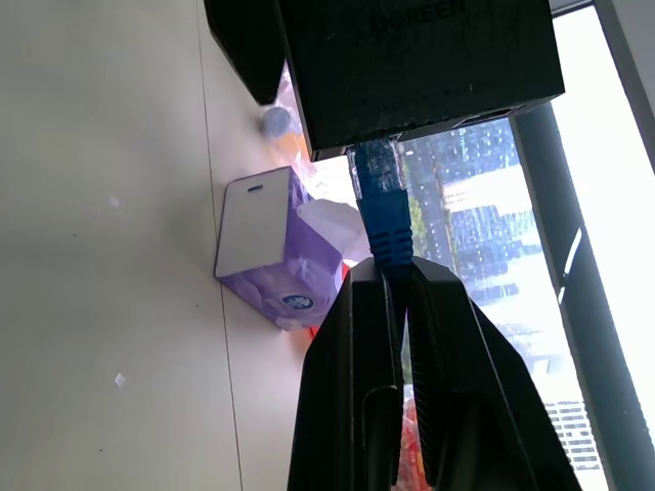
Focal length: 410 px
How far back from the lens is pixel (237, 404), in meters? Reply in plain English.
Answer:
The range from the camera to pixel (237, 404) is 0.287 meters.
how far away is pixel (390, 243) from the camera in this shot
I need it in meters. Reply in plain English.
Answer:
Relative to the camera, pixel (390, 243) sits at a depth of 0.085 meters.
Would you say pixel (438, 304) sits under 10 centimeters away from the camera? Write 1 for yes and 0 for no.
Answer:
1
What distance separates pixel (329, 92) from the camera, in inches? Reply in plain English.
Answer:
In camera coordinates, pixel (329, 92) has a depth of 3.0 inches.
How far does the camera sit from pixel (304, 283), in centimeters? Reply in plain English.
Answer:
The estimated depth of pixel (304, 283) from the camera is 31.2 centimeters.
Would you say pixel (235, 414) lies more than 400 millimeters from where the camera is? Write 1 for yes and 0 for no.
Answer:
0
